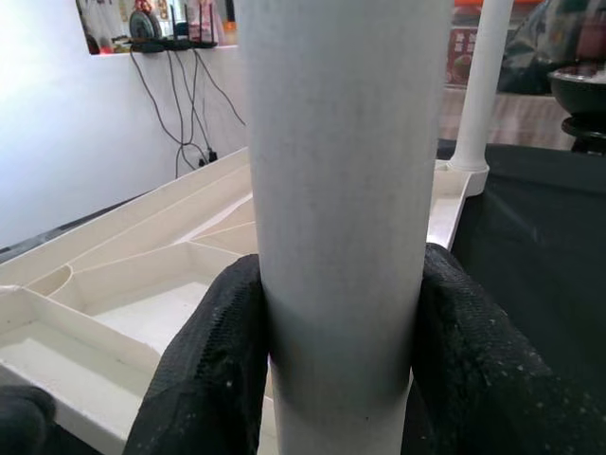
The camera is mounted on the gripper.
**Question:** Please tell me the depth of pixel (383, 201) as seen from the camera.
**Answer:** I'd estimate 6.3 cm.

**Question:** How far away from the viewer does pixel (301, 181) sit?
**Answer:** Roughly 6.2 cm.

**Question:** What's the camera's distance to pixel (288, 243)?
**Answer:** 6.7 cm or so.

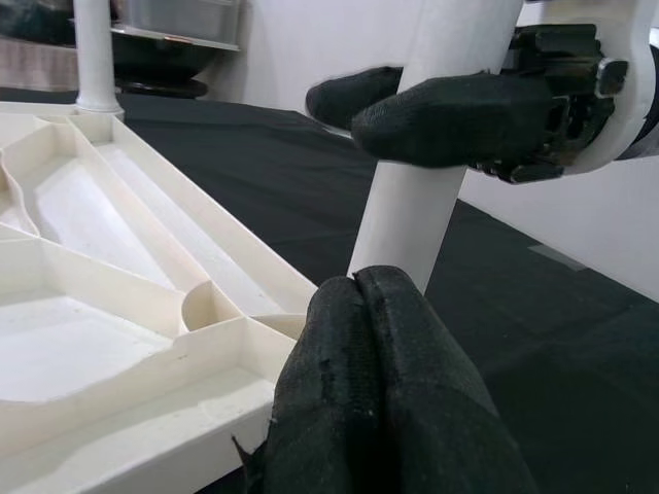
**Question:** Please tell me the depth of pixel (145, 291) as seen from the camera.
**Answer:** I'd estimate 22.8 cm.

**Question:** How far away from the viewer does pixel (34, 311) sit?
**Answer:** Roughly 22.6 cm.

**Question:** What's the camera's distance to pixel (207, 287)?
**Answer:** 22.0 cm or so.

